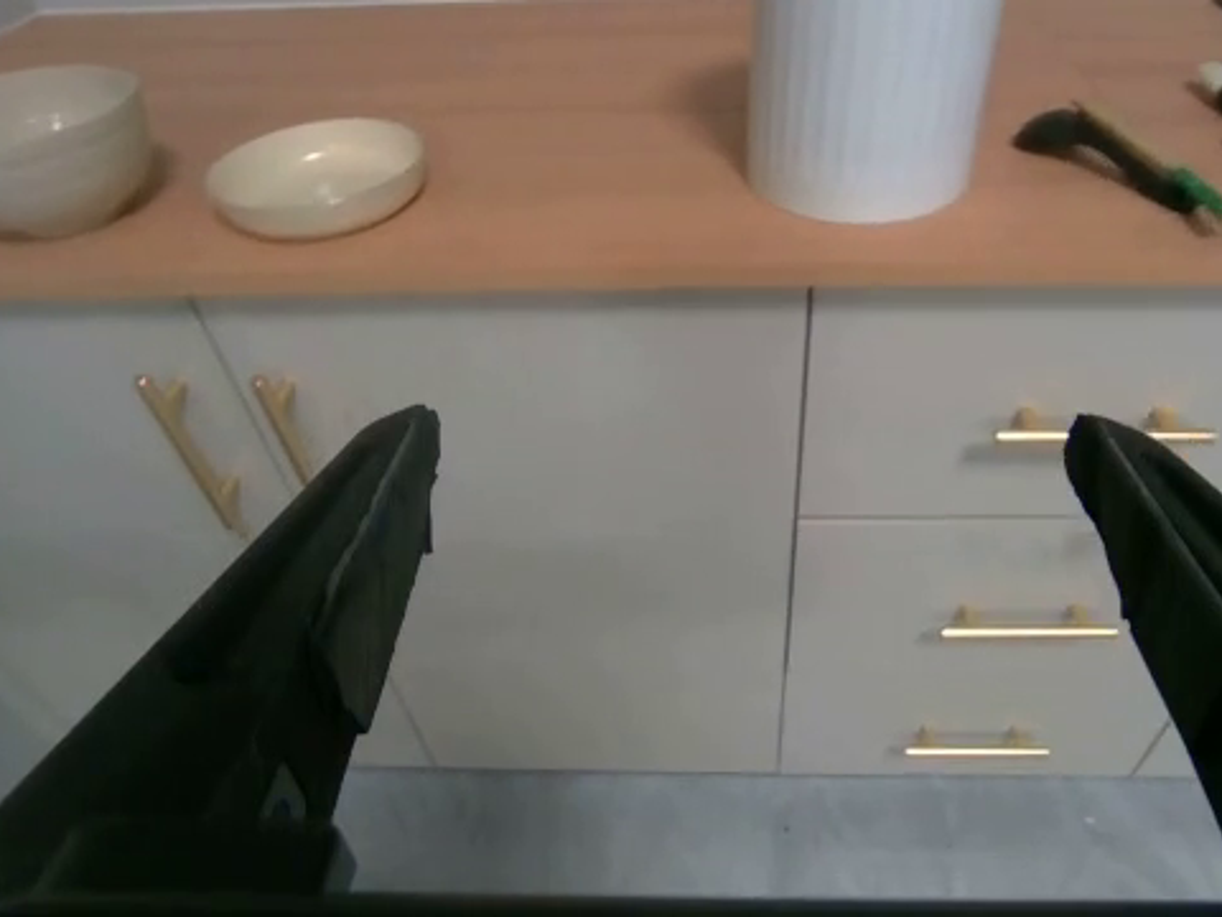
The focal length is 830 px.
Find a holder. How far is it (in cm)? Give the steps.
Pixel: (874, 115)
Edge pixels: (749, 112), (981, 112)
Size in the image = 981 - 749 = 232 px
Physical size ≈ 13.1 cm
Depth = focal length * physical size / size in the image = 830 * 13.1 / 232 = 46.9 cm
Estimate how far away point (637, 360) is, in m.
0.521
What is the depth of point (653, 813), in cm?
97.6
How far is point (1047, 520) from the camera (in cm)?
62.3
